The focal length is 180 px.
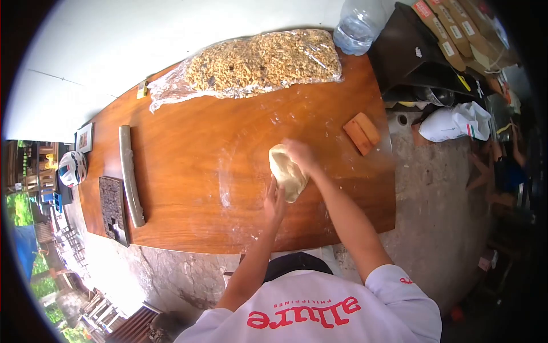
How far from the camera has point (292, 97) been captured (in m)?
0.615

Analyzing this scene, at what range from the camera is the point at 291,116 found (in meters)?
0.616

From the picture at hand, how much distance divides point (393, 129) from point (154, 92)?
5.429 ft

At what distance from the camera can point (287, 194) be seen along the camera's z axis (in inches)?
22.41

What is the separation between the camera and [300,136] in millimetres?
617

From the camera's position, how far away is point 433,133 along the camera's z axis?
1.098 meters

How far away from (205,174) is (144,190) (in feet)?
1.299

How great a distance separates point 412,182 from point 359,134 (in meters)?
1.291

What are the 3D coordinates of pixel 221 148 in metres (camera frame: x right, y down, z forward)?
(-0.196, -0.081, 0.640)

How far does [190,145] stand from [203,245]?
435 mm

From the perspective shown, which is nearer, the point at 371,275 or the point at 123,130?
the point at 371,275

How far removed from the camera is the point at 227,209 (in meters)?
0.656

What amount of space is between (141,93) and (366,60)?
3.585 feet

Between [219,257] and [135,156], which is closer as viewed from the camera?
[135,156]

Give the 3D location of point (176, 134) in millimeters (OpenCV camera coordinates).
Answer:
(-422, -154, 669)

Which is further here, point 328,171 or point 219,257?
point 219,257

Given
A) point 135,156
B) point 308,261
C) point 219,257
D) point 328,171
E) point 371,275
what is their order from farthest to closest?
point 219,257, point 135,156, point 328,171, point 308,261, point 371,275

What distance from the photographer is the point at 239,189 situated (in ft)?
2.113

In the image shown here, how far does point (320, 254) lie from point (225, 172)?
0.472 metres

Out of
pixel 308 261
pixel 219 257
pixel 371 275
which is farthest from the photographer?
pixel 219 257

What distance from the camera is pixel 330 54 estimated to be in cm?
55.4

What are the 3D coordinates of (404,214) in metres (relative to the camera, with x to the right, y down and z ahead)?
(1.283, 0.433, 1.335)

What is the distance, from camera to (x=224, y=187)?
2.137 ft
